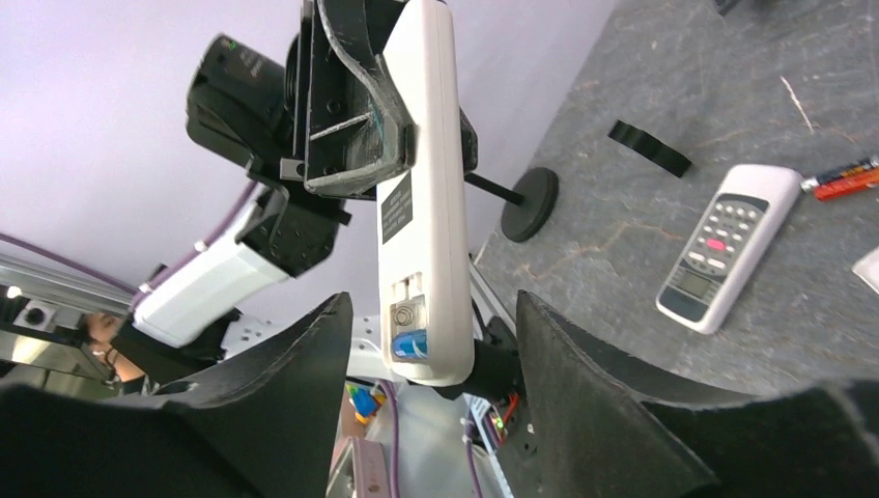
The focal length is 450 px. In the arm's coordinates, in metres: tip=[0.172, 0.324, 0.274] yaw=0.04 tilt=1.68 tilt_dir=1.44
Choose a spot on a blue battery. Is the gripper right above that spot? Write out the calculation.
Blue battery: at (410, 342)
Going straight down, the gripper lands at: (433, 301)
Error right in the picture: about -0.012 m
Error up in the picture: about -0.009 m
Picture right, in the arm's axes = (cos(yaw), sin(yaw)) = (cos(0.04), sin(0.04)) = (0.999, 0.040)
Picture up, in the arm's axes = (-sin(yaw), cos(yaw)) = (-0.040, 0.999)
Move = error right * picture right + error up * picture up = -0.012 * (0.999, 0.040) + (-0.009) * (-0.040, 0.999) = (-0.012, -0.009) m
New position = tip + move = (0.172, 0.324) + (-0.012, -0.009) = (0.160, 0.315) m
Distance to move = sqrt((-0.012)^2 + (-0.009)^2) = 0.015 m
Lined up (within 0.02 m)? 0.015 < 0.02, so yes
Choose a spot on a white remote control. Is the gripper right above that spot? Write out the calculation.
White remote control: at (755, 197)
Going straight down, the gripper lands at: (433, 301)
Error right in the picture: about 0.061 m
Error up in the picture: about 0.175 m
Picture right, in the arm's axes = (cos(yaw), sin(yaw)) = (cos(0.04), sin(0.04)) = (0.999, 0.040)
Picture up, in the arm's axes = (-sin(yaw), cos(yaw)) = (-0.040, 0.999)
Move = error right * picture right + error up * picture up = 0.061 * (0.999, 0.040) + 0.175 * (-0.040, 0.999) = (0.054, 0.177) m
New position = tip + move = (0.172, 0.324) + (0.054, 0.177) = (0.226, 0.501) m
Distance to move = sqrt(0.054^2 + 0.177^2) = 0.185 m
Lined up (within 0.02 m)? 0.185 >= 0.02, so no
